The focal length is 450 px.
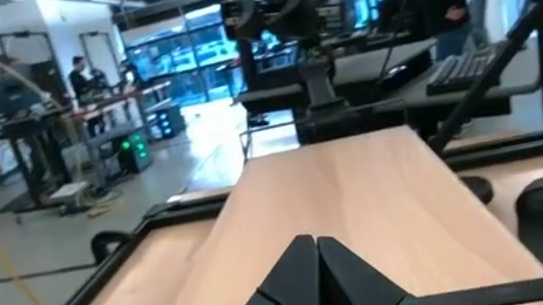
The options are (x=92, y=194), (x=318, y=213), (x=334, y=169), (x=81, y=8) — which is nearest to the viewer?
(x=318, y=213)

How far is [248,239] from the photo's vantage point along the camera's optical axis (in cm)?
33.5

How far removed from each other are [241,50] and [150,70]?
173.42 inches

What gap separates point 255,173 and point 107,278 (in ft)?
1.126

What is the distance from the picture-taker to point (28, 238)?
12.950 ft

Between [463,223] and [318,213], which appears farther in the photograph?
[318,213]

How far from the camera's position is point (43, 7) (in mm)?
5402

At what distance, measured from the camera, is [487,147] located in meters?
0.782

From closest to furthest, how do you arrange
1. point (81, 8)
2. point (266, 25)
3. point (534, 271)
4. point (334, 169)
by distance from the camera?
1. point (534, 271)
2. point (334, 169)
3. point (266, 25)
4. point (81, 8)

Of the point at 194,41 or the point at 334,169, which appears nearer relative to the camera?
the point at 334,169

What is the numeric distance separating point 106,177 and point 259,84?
4.230 m

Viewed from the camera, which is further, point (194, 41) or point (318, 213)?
point (194, 41)

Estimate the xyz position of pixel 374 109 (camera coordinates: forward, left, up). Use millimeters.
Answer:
(1102, -254, 106)

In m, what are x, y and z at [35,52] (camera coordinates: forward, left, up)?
(5.274, 2.776, 1.166)

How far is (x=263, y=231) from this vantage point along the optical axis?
1.135 feet

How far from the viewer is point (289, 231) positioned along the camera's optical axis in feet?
1.097

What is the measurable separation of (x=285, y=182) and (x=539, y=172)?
45.4cm

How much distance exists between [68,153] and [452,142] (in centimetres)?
494.9

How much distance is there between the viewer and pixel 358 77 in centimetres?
115.8

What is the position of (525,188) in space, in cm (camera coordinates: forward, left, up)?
(51.9, -30.0, -4.3)

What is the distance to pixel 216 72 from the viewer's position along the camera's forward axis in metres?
5.454

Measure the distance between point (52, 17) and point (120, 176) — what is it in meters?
2.100

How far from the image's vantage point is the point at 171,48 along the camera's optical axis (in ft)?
17.743
